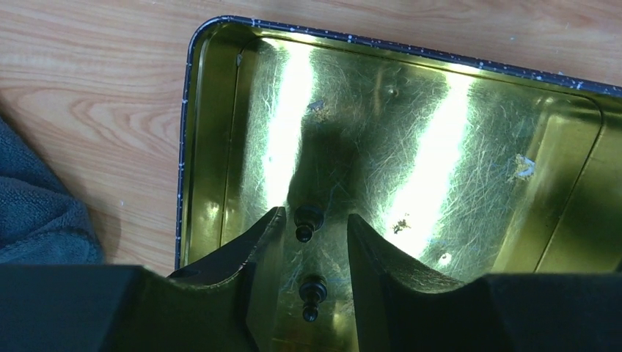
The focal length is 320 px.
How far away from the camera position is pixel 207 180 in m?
0.138

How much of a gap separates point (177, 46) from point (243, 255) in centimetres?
11.5

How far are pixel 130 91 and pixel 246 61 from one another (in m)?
0.064

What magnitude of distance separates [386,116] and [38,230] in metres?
0.180

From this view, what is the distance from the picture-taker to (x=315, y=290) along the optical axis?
172 millimetres

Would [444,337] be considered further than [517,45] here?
No

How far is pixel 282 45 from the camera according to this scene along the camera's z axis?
0.468ft

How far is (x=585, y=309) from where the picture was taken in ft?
0.104

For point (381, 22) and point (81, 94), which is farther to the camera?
point (81, 94)

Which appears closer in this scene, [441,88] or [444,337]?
[444,337]

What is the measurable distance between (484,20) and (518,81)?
3.0 cm

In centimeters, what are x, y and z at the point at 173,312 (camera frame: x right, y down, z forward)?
(-1.9, 1.7, 4.1)

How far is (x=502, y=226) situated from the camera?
159mm

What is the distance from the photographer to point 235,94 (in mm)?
151

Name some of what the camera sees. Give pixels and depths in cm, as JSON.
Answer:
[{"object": "tray", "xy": [469, 147], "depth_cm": 14.8}]

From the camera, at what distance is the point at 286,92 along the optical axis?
0.149 m

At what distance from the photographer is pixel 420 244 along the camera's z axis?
0.544 feet

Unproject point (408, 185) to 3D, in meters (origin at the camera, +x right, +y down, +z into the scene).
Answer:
(0.046, 0.003, 0.157)
